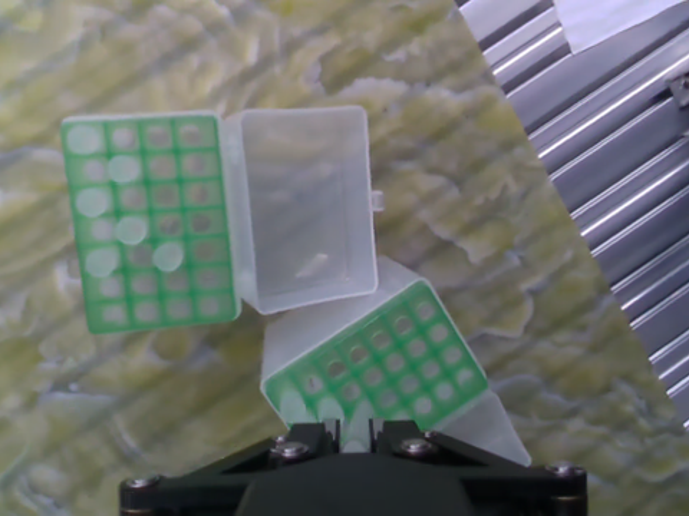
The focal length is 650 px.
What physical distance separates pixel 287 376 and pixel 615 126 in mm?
358

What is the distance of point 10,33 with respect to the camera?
1.536ft

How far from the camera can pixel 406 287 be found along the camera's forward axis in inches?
16.25

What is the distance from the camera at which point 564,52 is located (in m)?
0.53

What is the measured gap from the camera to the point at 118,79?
483 millimetres

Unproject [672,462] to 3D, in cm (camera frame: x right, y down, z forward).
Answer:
(31.0, 19.3, 60.9)

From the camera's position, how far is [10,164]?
48.2 centimetres

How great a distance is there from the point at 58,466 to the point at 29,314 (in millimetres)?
125

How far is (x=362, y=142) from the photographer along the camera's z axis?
20.05 inches

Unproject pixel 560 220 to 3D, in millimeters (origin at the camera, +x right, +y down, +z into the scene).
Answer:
(186, -33, 553)

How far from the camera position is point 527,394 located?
0.57 metres

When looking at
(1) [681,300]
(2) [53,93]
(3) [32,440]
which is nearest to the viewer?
(2) [53,93]

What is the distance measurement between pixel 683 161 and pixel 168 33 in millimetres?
444

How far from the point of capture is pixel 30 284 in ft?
1.64

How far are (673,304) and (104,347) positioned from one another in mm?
494

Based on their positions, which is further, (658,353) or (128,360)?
(658,353)

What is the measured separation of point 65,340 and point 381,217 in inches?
10.39

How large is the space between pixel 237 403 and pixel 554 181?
1.069 feet

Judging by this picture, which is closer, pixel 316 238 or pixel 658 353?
pixel 316 238

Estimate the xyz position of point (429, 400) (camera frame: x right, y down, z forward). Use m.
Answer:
(0.055, 0.092, 0.415)

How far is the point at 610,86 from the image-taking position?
1.781ft

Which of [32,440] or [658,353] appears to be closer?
[32,440]

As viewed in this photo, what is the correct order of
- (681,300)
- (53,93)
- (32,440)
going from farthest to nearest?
1. (681,300)
2. (32,440)
3. (53,93)
